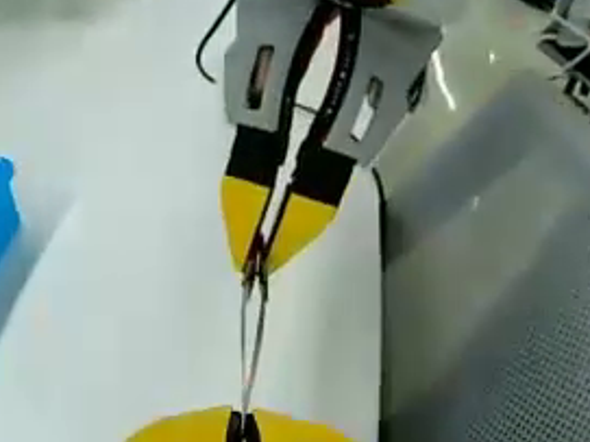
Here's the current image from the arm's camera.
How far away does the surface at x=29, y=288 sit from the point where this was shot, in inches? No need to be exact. The surface at x=29, y=288 sits about 10 in away.
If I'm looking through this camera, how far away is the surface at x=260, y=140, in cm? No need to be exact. Estimated at 18 cm.
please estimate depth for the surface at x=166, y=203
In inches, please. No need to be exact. Around 13 in.
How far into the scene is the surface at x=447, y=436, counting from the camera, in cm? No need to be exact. That's 23 cm.
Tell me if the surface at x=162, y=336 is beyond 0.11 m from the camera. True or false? True
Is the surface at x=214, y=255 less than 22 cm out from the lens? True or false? False
